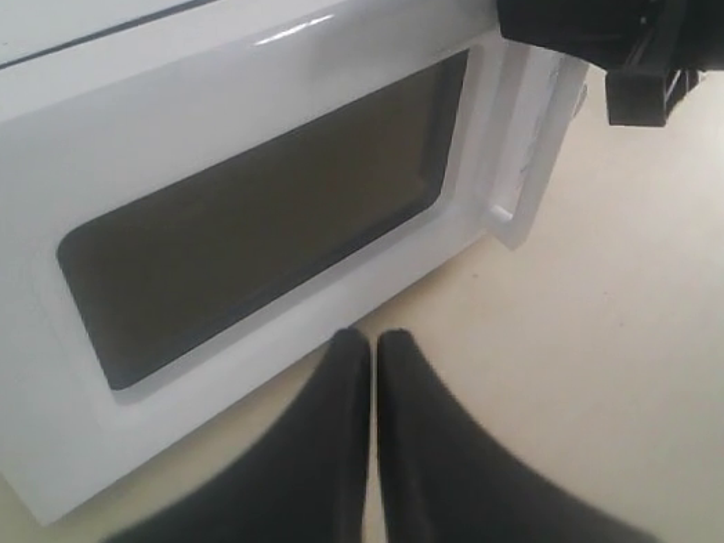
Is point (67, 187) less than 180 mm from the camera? nope
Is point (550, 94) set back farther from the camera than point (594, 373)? nope
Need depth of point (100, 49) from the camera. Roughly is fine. approximately 223 mm
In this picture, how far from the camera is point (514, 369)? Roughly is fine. approximately 464 mm
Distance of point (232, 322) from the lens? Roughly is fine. approximately 381 mm
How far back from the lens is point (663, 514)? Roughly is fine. approximately 404 mm
